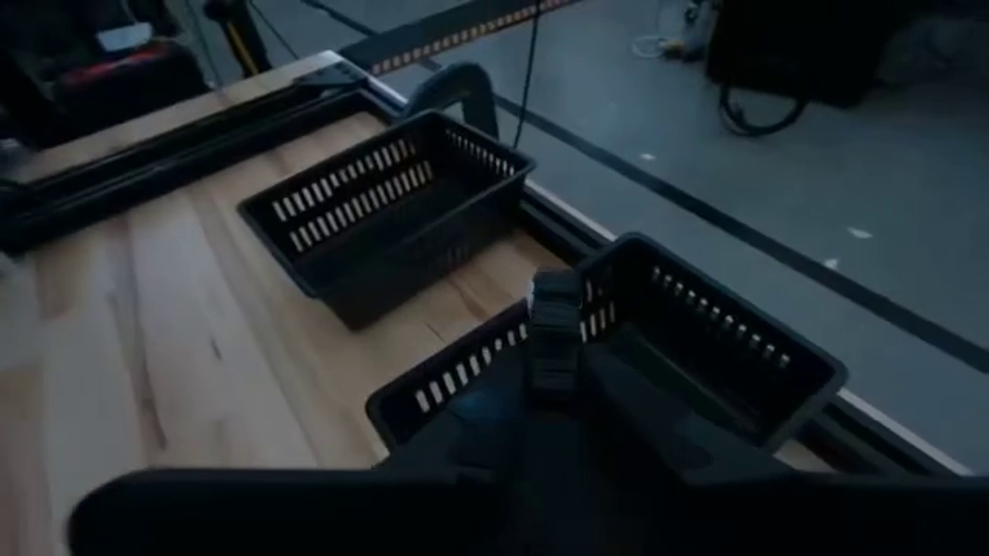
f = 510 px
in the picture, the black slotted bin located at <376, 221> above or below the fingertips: above
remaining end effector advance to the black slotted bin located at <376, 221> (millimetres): 262
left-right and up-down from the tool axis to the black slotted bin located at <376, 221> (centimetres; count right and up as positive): -10.1, -3.3
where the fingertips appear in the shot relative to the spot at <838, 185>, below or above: below
